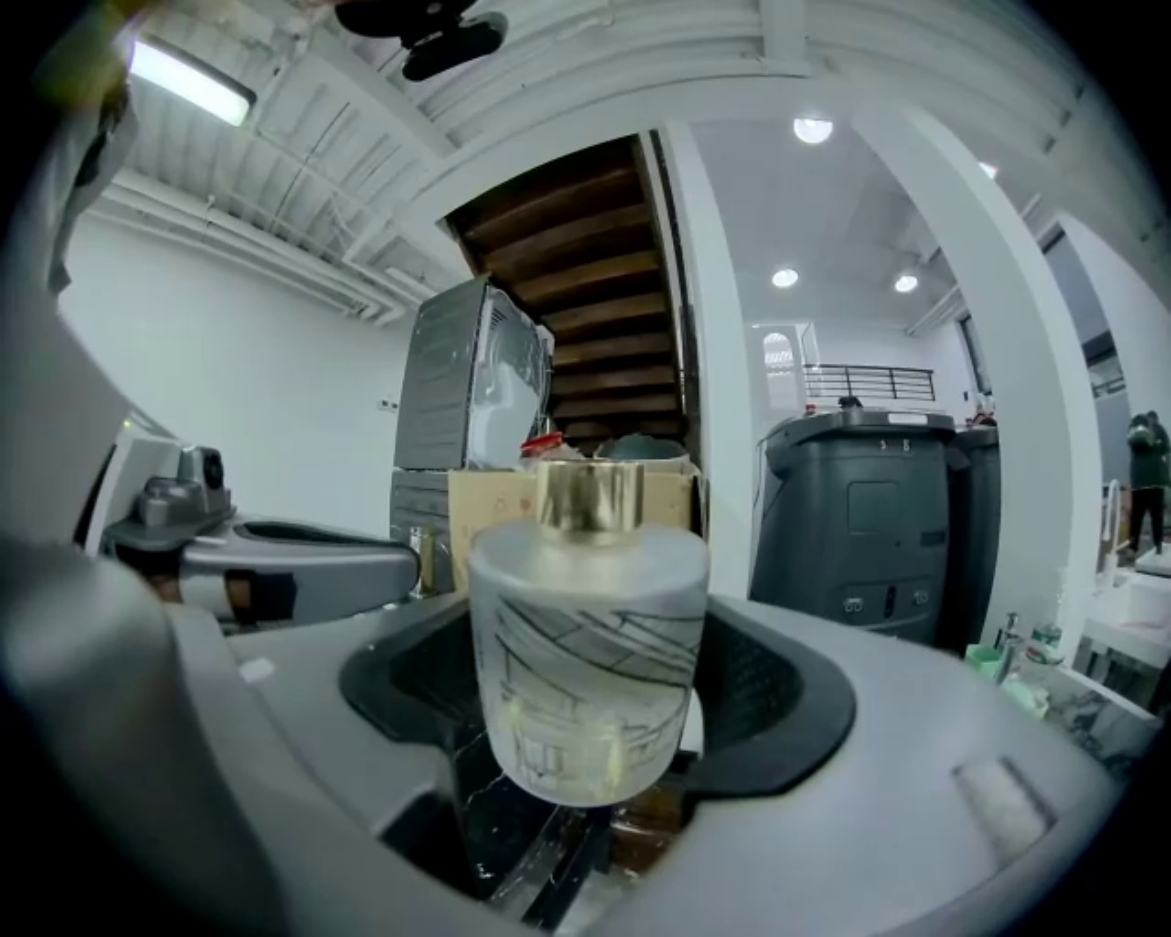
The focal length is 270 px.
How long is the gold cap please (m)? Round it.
It's about 0.03 m long.

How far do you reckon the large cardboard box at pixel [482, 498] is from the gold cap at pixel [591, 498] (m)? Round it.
Somewhere around 0.53 m.

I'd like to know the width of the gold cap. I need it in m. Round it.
Around 0.02 m across.

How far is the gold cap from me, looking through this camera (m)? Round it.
Close to 0.07 m.

